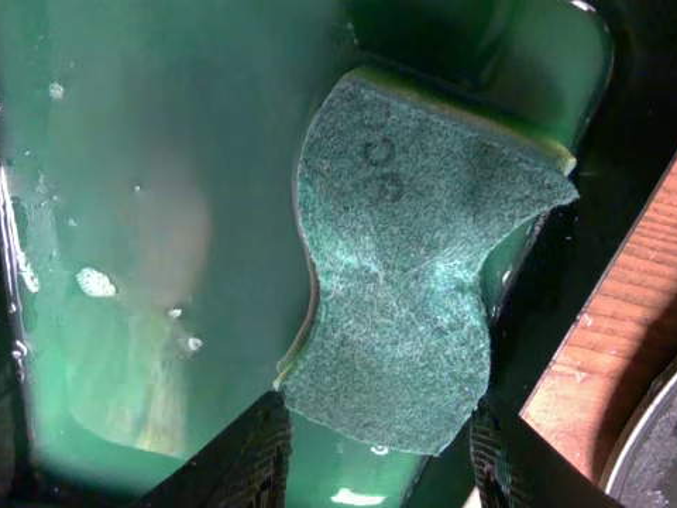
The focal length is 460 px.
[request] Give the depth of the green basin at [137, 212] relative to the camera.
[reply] 16.3 cm
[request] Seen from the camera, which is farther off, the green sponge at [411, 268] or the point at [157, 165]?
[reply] the point at [157, 165]
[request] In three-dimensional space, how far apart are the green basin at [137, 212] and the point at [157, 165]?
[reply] 2.0 cm
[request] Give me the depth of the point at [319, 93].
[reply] 13.7 cm
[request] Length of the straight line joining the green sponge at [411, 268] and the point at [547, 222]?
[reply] 5.1 cm
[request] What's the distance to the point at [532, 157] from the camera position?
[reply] 11.4 cm
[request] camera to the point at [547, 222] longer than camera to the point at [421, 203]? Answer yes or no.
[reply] yes
